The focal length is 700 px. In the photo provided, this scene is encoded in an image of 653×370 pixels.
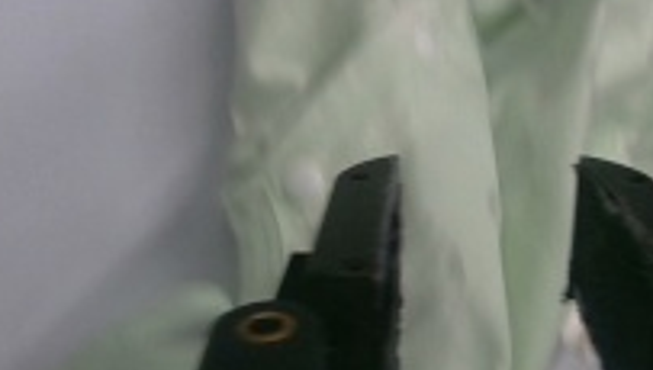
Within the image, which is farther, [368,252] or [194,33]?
[194,33]

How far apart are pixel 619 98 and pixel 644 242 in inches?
5.30

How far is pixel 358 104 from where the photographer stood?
6.75 inches

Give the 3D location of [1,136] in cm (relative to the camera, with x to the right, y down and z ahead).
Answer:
(-8.3, -1.3, 19.4)

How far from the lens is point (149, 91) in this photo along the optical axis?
208 millimetres

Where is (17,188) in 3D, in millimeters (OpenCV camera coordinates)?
(-76, 1, 188)

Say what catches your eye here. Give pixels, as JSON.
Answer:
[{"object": "cloth", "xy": [439, 143]}]

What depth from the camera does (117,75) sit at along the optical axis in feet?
0.683

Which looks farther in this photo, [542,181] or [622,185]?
[542,181]

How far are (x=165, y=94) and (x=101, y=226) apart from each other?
4.3cm

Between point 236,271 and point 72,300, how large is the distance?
3.9 cm

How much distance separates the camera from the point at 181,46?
216 mm

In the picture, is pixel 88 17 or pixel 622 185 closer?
pixel 622 185

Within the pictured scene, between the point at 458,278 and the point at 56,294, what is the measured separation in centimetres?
9.6

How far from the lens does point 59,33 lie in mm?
211

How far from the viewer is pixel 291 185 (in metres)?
0.170

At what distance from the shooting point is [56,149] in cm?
19.5

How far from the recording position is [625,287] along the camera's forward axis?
0.268 feet
